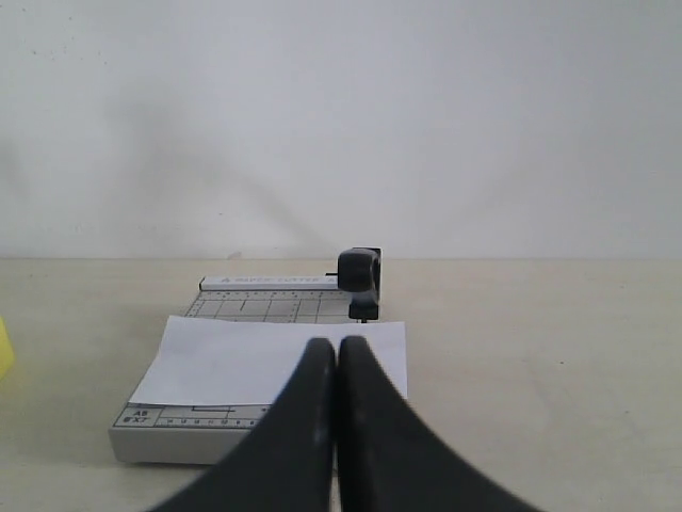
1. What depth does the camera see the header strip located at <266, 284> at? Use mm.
561 millimetres
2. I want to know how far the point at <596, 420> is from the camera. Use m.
0.413 metres
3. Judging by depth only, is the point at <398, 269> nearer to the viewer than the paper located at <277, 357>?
no
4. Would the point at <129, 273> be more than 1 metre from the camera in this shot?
no
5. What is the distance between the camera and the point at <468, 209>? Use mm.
661 millimetres
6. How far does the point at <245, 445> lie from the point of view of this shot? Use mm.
74 millimetres
